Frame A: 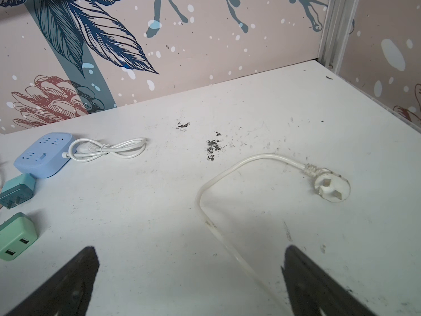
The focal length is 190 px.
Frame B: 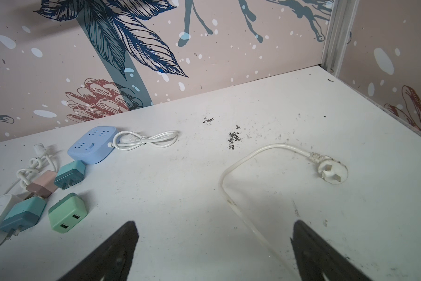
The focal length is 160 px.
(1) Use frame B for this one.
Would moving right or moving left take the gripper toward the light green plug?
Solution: left
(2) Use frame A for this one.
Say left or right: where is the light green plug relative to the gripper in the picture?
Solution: left
